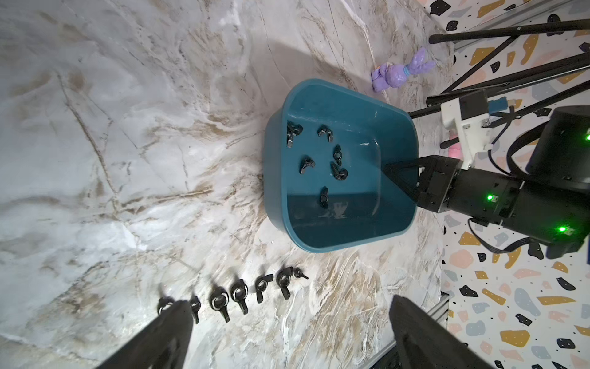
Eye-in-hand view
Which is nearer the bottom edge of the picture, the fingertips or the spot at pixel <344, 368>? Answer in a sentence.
The spot at pixel <344, 368> is nearer the bottom of the picture than the fingertips.
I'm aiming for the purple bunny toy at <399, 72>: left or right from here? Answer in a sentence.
The purple bunny toy at <399, 72> is positioned to the gripper's right.
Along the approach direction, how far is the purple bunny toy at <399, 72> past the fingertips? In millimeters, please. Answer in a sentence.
Along where the gripper points, the separation between its tips and the purple bunny toy at <399, 72> is 314 millimeters.
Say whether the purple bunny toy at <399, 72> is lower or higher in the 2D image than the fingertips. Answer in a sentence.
The purple bunny toy at <399, 72> is higher in the 2D image.
